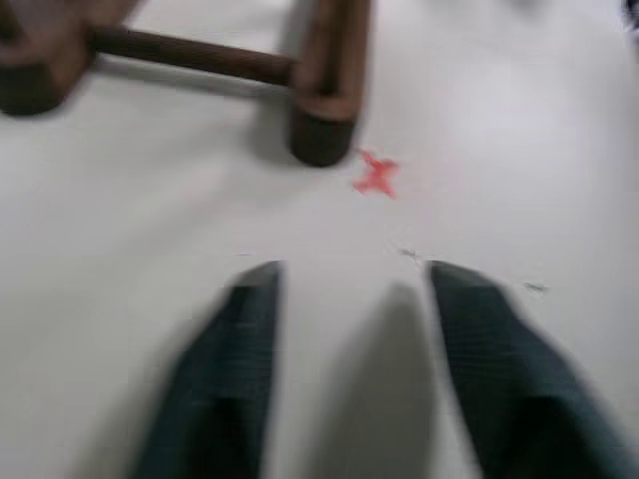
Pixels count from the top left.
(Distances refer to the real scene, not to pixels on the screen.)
[INFO] Euclidean distance the spot at pixel (429, 411) to the spot at pixel (255, 80): 12 cm
[INFO] Euclidean distance the spot at pixel (48, 460) to the spot at pixel (388, 447): 7 cm
[INFO] Euclidean distance the spot at pixel (244, 84) to the spot at pixel (295, 435): 12 cm
[INFO] farther from viewpoint the spot at pixel (306, 177) vs the spot at pixel (429, 411): the spot at pixel (306, 177)
[INFO] camera-to-spot at pixel (295, 435) distance: 8 cm
[INFO] the spot at pixel (48, 460) z distance from camera: 7 cm
[INFO] farther from camera (the spot at pixel (388, 447) vs the spot at pixel (244, 84)): the spot at pixel (244, 84)
[INFO] the spot at pixel (255, 80) distance from viewpoint: 14 cm
